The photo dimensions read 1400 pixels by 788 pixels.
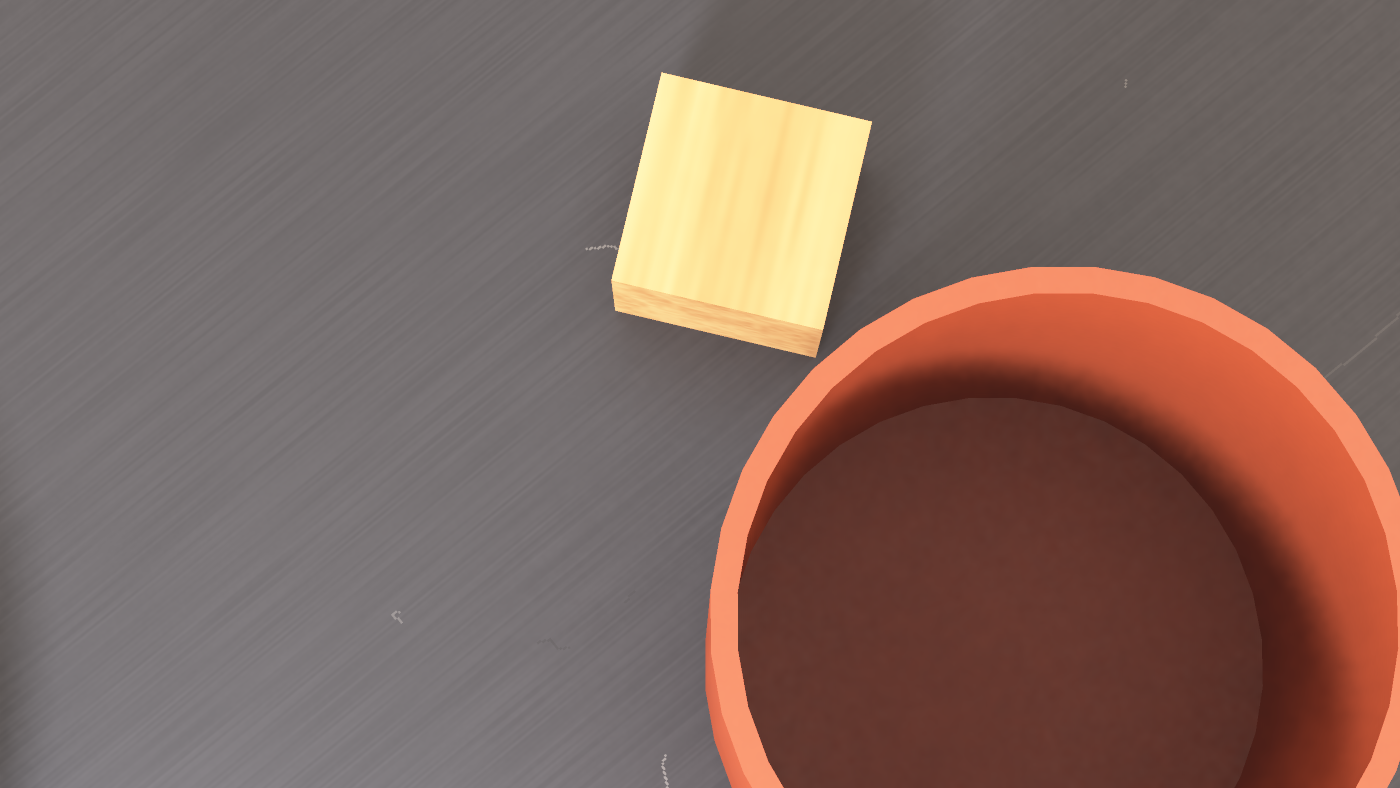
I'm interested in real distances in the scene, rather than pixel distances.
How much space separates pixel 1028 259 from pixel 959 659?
57 mm

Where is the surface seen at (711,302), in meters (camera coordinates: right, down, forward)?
(0.002, -0.012, 0.505)

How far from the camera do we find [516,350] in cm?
53.3

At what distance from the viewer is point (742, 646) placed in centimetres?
52.5

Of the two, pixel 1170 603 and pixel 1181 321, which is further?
pixel 1170 603

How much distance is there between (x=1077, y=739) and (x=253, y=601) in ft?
0.375

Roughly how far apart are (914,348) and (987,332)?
0.44 inches

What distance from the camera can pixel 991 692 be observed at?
0.524 m

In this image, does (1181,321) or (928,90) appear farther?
(928,90)

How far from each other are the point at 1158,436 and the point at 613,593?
7.8cm

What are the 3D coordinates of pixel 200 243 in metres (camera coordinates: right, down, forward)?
(-0.069, -0.021, 0.535)

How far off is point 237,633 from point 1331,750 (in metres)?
0.157

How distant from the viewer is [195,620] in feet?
1.735

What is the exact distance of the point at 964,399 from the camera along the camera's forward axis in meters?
0.529

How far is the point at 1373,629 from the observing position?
0.440 meters

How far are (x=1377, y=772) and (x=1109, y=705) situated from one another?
0.102 metres

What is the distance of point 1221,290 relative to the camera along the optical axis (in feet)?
1.754

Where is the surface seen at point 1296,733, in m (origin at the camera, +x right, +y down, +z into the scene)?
(0.075, 0.043, 0.486)

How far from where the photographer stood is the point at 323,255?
53.5 cm

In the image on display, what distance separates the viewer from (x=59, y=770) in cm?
52.6

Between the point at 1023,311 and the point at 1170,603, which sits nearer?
the point at 1023,311
